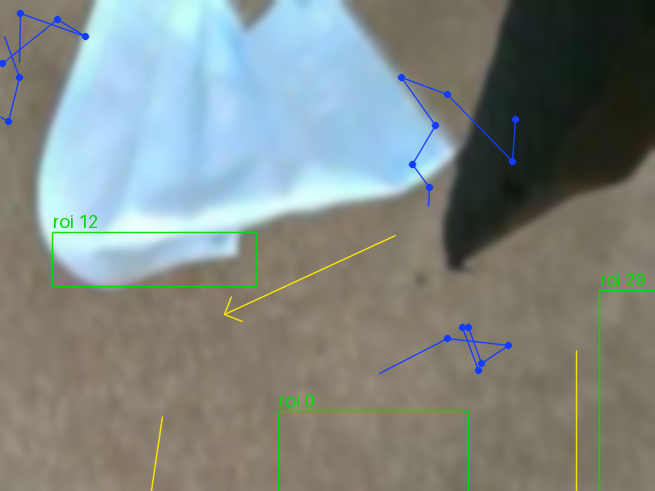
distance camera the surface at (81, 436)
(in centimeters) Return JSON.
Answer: {"estimate_cm": 29.8}
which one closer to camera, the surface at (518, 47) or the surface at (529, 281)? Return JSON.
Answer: {"estimate": "surface at (518, 47)"}
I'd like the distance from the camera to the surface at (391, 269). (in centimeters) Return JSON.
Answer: {"estimate_cm": 29.2}
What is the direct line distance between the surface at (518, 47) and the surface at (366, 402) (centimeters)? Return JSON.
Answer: {"estimate_cm": 21.6}
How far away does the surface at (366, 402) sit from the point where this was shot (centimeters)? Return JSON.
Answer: {"estimate_cm": 30.7}
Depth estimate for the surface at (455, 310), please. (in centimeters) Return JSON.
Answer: {"estimate_cm": 29.9}
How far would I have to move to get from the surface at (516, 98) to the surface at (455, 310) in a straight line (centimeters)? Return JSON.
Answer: {"estimate_cm": 20.0}
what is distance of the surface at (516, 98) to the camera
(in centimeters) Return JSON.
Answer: {"estimate_cm": 10.4}
